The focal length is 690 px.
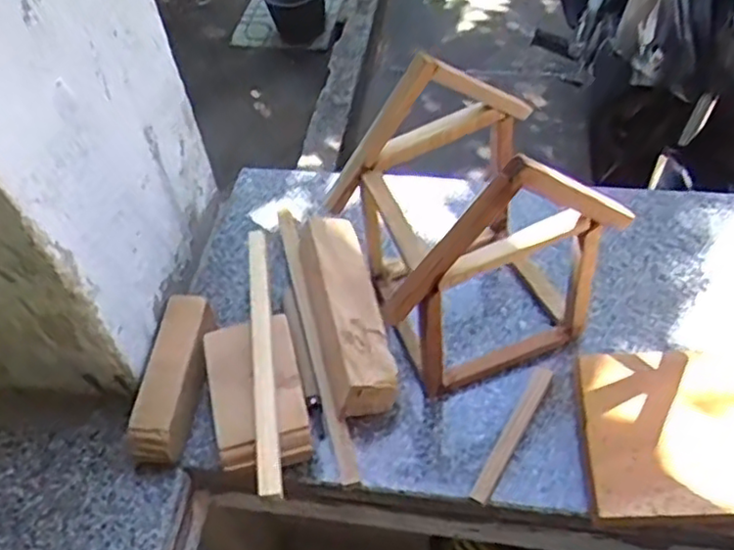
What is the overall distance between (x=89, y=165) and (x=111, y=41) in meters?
0.079

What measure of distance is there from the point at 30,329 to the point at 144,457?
112mm

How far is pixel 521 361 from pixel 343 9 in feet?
7.481

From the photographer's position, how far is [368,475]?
0.463 metres

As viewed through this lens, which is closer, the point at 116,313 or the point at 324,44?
the point at 116,313

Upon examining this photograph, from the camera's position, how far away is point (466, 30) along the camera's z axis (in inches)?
98.49

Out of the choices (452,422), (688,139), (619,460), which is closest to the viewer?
(619,460)

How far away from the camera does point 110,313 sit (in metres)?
0.444

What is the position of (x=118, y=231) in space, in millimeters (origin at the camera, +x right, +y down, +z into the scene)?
(-161, -28, 450)

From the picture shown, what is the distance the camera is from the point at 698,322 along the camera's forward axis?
0.522 m

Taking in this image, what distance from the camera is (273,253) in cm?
58.7

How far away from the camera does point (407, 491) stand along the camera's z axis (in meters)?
0.460

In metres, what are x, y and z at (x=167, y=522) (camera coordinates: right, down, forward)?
(-0.131, 0.162, 0.455)

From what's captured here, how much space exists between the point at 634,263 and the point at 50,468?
0.467 m

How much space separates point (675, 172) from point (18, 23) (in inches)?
38.67

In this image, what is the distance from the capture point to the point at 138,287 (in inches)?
18.94

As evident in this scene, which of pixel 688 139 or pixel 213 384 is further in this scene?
pixel 688 139

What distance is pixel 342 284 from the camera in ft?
1.657

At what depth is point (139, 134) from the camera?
470 mm

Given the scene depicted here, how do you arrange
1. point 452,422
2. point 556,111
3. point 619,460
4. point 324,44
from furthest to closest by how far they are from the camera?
point 324,44 → point 556,111 → point 452,422 → point 619,460

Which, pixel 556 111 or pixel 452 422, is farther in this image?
pixel 556 111

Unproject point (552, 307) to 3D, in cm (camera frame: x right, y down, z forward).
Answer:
(14.5, 2.6, 54.1)

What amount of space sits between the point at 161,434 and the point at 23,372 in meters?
0.119
